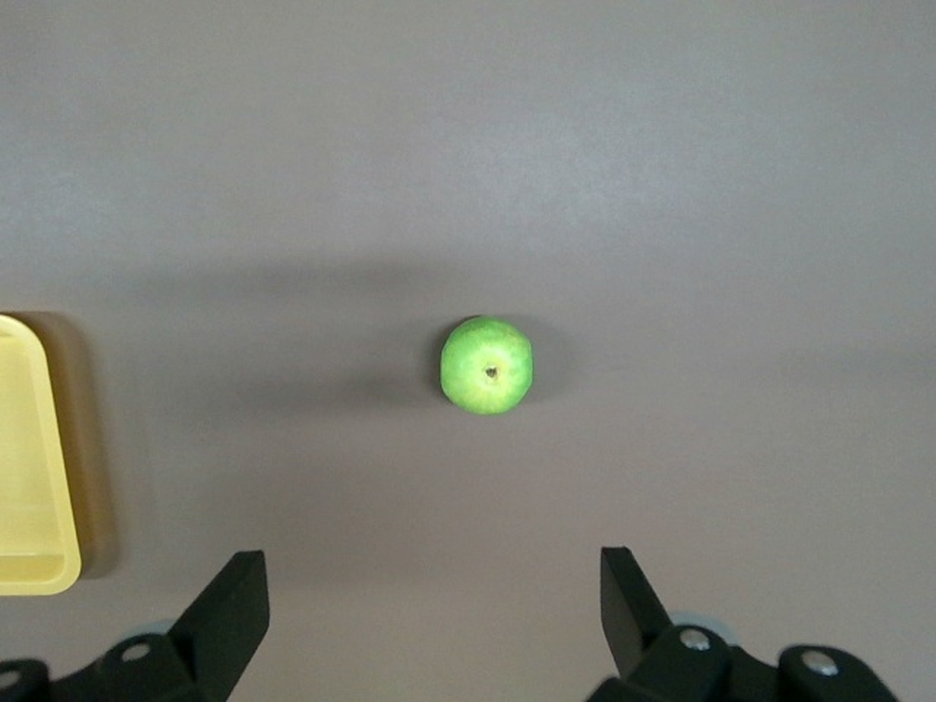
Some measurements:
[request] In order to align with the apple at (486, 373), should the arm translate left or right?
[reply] right
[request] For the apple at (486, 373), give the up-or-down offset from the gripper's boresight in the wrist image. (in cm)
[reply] 1.2 up
